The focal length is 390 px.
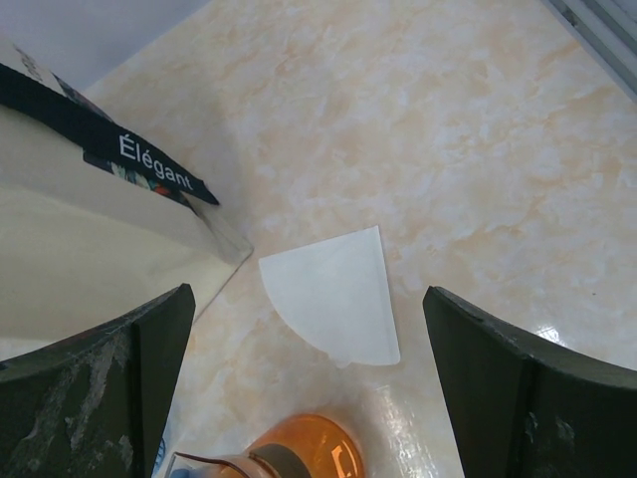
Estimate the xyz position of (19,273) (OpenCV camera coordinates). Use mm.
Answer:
(-206, 21, 266)

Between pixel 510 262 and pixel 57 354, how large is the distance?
0.955 feet

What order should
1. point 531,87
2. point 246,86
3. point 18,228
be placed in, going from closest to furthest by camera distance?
point 18,228 < point 531,87 < point 246,86

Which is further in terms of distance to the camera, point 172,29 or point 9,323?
point 172,29

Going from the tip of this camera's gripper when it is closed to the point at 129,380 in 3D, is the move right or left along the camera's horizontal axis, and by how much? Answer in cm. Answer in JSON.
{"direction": "left", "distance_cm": 4.4}

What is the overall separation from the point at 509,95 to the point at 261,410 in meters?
0.34

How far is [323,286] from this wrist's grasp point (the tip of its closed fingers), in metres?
0.19

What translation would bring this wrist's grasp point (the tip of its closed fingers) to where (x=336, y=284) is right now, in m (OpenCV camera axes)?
(0.020, 0.016, 0.189)

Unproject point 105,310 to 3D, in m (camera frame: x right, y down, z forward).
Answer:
(-0.177, 0.056, 0.321)

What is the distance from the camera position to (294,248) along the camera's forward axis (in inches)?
14.38

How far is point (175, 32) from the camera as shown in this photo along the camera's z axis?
529 millimetres

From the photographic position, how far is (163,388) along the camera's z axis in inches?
4.72

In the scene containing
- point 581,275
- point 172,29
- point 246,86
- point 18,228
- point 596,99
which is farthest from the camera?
point 172,29

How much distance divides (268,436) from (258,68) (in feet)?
1.26

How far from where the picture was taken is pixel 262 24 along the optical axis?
46.9 cm

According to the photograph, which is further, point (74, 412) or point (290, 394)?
point (290, 394)

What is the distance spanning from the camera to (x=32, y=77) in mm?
268

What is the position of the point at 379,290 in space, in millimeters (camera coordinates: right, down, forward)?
(51, 40, 323)

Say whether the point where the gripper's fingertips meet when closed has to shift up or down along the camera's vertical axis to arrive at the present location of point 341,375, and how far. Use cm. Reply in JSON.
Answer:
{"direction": "down", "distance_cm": 8.8}

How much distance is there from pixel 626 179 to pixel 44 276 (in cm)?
42.8

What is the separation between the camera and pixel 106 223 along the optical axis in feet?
0.89

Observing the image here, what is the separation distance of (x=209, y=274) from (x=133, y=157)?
125 mm

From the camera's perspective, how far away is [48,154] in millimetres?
241

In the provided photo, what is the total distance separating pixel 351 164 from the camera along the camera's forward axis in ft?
1.21

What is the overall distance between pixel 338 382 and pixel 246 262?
14.4 cm

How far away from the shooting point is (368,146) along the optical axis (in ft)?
1.20

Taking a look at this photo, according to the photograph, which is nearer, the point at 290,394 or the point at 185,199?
the point at 290,394
